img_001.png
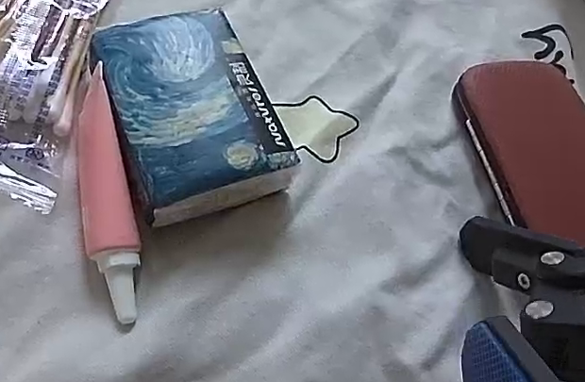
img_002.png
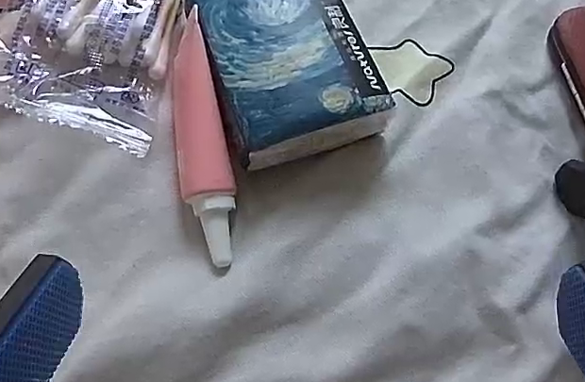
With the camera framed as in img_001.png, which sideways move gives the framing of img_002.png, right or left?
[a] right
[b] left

b

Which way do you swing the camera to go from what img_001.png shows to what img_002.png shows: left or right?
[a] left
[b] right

a

